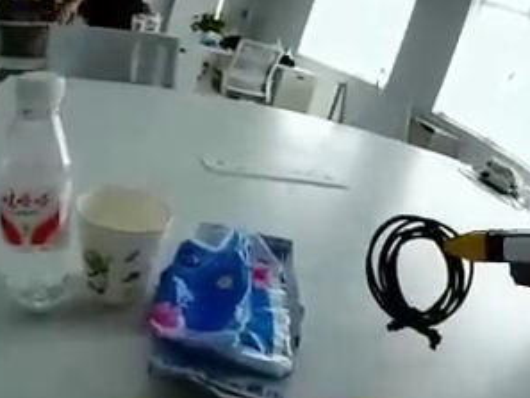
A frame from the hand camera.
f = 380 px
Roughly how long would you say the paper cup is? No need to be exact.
9 centimetres.
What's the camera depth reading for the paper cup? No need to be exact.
25 centimetres.
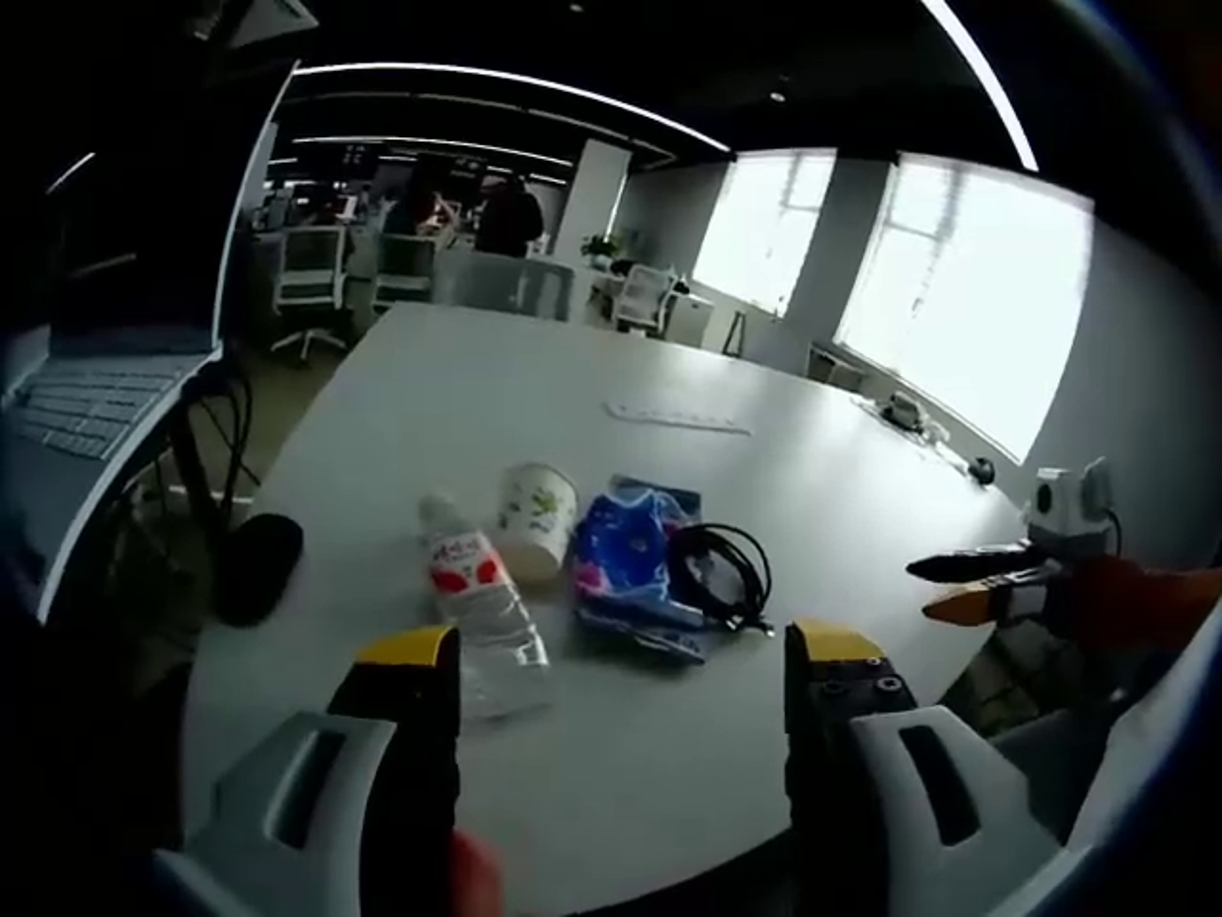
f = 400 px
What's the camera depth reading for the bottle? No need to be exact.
23 centimetres.
